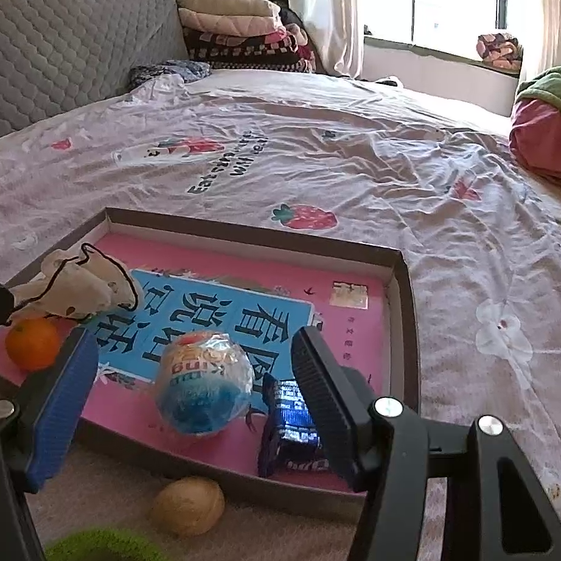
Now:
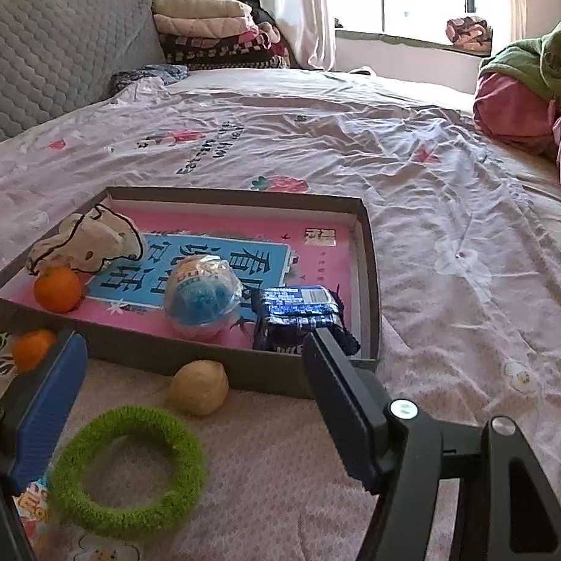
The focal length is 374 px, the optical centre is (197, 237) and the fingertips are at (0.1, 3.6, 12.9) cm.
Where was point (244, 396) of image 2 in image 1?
[242, 513]
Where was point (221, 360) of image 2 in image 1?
[218, 479]
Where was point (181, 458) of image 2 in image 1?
out of view
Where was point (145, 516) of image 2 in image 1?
out of view
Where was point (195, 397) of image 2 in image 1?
[182, 524]
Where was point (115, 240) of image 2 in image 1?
[101, 294]
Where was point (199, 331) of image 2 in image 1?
[194, 437]
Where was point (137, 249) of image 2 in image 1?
[131, 298]
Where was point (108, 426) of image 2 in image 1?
[73, 552]
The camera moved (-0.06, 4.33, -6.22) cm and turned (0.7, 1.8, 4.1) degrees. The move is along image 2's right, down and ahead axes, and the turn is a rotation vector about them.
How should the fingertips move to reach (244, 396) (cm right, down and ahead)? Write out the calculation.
In image 1: (242, 513)
Lens distortion: too large to triangulate
Depth: about 21.1 cm
Right of the camera: about 2.8 cm
Down from the camera: about 9.6 cm
From the fingertips = (right, down, depth) - fingertips = (2.8, 9.6, 21.1) - (0.1, 3.6, 12.9) = (2.7, 6.0, 8.2) cm
Between the fingers? no
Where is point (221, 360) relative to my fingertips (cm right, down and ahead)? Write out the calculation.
In image 1: (218, 479)
Lens distortion: too large to triangulate
Depth: about 21.0 cm
Right of the camera: about 1.4 cm
Down from the camera: about 7.2 cm
From the fingertips = (right, down, depth) - fingertips = (1.4, 7.2, 21.0) - (0.1, 3.6, 12.9) = (1.3, 3.6, 8.1) cm
Between the fingers? no
